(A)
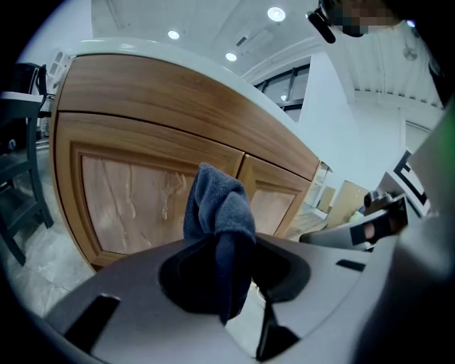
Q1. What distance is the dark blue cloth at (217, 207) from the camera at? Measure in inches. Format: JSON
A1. {"result_in": 3.2}

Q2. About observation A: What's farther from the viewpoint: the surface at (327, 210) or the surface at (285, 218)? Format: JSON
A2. {"result": "surface at (327, 210)"}

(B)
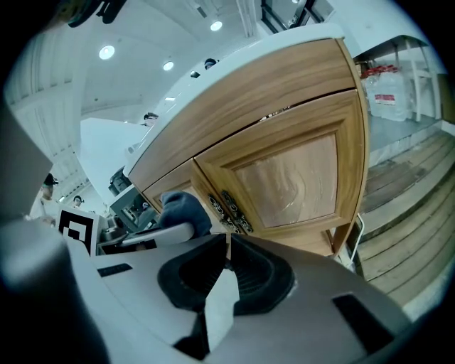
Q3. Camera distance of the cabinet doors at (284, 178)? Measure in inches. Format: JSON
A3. {"result_in": 6.7}

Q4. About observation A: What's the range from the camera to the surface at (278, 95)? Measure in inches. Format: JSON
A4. {"result_in": 129.1}

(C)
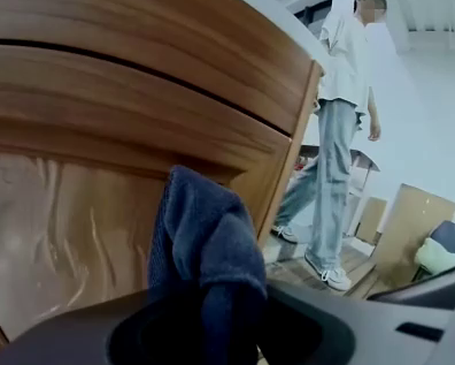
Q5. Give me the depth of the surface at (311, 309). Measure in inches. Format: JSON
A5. {"result_in": 2.1}

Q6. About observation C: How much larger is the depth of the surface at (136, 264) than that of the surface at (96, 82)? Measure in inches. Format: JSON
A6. {"result_in": 1.6}

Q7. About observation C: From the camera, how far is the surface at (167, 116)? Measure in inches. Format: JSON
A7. {"result_in": 3.3}

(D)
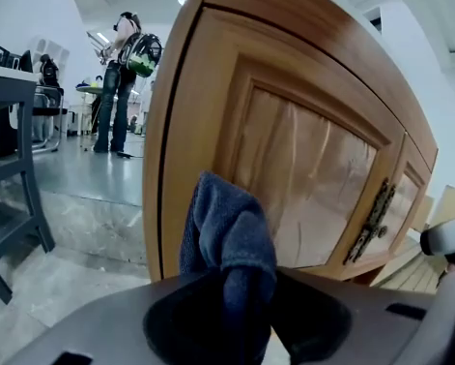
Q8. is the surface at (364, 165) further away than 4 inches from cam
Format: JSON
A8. {"result": true}

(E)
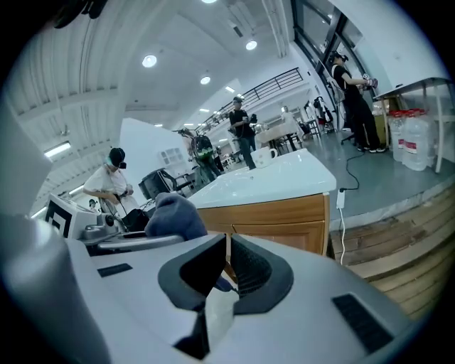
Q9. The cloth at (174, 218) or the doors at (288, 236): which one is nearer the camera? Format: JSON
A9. {"result": "cloth"}

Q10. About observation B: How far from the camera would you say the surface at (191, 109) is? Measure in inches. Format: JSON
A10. {"result_in": 5.4}

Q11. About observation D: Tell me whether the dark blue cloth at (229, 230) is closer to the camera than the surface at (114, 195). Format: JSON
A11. {"result": true}

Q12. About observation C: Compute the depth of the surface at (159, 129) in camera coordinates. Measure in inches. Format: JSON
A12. {"result_in": 3.3}

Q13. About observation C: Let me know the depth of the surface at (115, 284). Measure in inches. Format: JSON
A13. {"result_in": 3.9}

